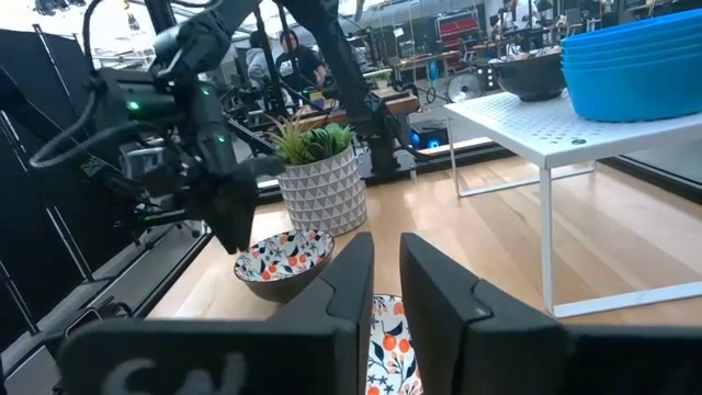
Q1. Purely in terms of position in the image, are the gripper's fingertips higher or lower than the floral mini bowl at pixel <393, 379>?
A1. Higher.

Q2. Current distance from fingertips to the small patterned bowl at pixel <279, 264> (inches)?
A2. Roughly 15.3 inches.

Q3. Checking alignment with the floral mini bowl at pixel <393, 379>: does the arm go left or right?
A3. Right.

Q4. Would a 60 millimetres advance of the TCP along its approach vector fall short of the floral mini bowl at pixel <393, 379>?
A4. Yes.

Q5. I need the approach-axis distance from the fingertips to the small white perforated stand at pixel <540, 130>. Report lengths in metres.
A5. Roughly 0.244 metres.

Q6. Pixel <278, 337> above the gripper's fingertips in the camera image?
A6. No.

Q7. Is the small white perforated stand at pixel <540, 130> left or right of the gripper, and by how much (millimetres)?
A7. 169 millimetres right.

